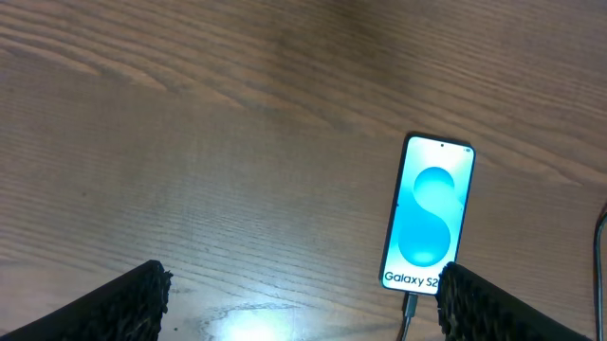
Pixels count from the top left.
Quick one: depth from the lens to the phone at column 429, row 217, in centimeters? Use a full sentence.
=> From where the picture was taken, the phone at column 429, row 217 is about 30.8 cm away.
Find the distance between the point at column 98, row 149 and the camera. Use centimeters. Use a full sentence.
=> In camera coordinates, the point at column 98, row 149 has a depth of 28.0 cm.
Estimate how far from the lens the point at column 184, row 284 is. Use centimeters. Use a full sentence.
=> Looking through the camera, the point at column 184, row 284 is about 29.1 cm away.
